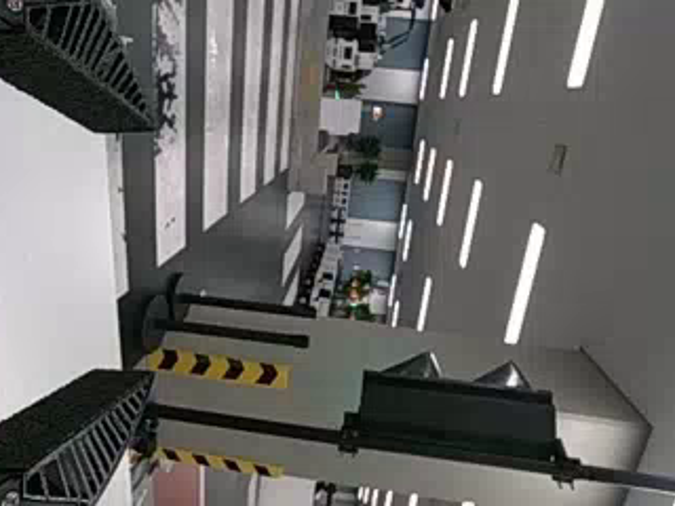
Looking at this photo, what's the depth of the point at [178, 125] in m? Number only. 2.56
camera to the point at [500, 165] distance pls
[m] Number only. 5.53
Please tell me the depth of the point at [437, 230] as seen from the camera. [m] Number only. 8.94
How far is the point at [397, 205] from where the picture was taken in m? Number only. 14.72
When you look at this photo, can you tell me which of the two, the point at [264, 60] or the point at [211, 163], is positioned farther away from the camera that took it? point at [264, 60]
Estimate the distance between the camera and the point at [608, 348]. [m] Number only. 2.88
If I drew a straight line from the point at [178, 125] to the point at [500, 165], how long would it be in m? Number only. 4.13
